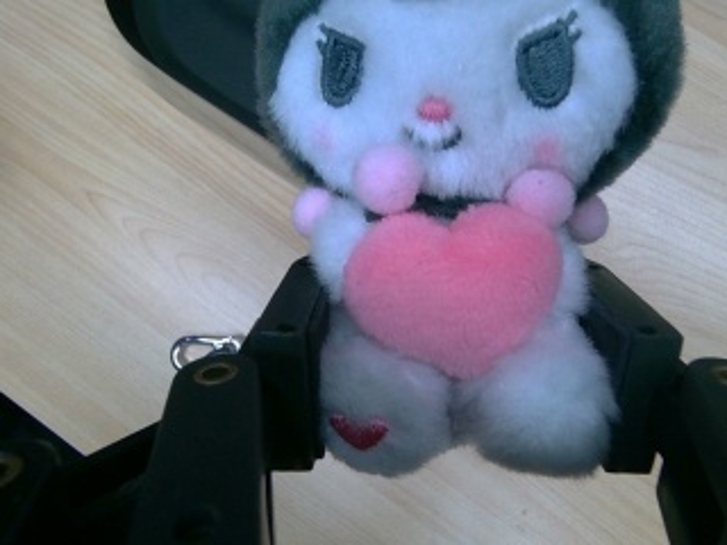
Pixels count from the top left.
<question>Which object has the greater depth, the spot at pixel x=128, y=228 or the plush at x=450, y=228?</question>
<answer>The spot at pixel x=128, y=228</answer>
<question>Would you say the spot at pixel x=673, y=221 lies more than 10 cm from where the camera is?</question>
<answer>Yes</answer>
<question>How much distance separates the camera from the spot at pixel x=310, y=412? Round it.</question>
<answer>About 7 cm</answer>
<question>What's the range from the camera to the spot at pixel x=491, y=23? Round it.</question>
<answer>About 6 cm</answer>
<question>From the camera, how far is the spot at pixel x=394, y=32? Round it.</question>
<answer>About 6 cm</answer>
